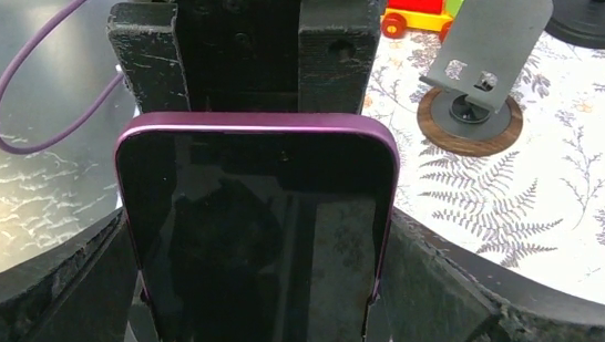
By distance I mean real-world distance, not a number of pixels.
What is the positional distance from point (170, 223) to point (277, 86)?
66mm

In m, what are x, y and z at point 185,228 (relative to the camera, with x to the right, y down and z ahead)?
(-0.031, 0.015, 0.125)

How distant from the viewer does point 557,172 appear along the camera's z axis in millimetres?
427

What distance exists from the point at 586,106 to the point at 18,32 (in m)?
0.70

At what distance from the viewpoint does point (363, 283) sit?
0.14m

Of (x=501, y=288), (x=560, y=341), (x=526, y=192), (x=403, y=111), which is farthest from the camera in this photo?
(x=403, y=111)

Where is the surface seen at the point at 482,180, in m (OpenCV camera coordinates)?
(0.154, 0.008, 0.428)

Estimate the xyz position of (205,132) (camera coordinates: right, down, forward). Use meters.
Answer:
(-0.023, -0.009, 0.110)

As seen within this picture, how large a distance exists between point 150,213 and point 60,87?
1.676 ft

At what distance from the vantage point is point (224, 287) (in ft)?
0.45

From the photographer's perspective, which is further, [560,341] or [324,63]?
[324,63]

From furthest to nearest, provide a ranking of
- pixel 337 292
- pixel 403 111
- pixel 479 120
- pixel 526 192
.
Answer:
pixel 403 111 > pixel 479 120 > pixel 526 192 > pixel 337 292

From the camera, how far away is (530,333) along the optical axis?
0.218 ft

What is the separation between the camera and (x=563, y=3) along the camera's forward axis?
531 millimetres

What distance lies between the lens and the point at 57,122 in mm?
517

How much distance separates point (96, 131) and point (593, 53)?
524mm

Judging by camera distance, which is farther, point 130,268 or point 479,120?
point 479,120

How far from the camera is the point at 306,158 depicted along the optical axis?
4.50 inches

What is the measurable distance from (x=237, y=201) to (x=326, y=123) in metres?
0.03

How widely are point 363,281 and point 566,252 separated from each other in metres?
0.31

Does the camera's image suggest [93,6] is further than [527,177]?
Yes

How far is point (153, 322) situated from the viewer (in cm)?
14.4

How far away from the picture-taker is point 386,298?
0.459 ft
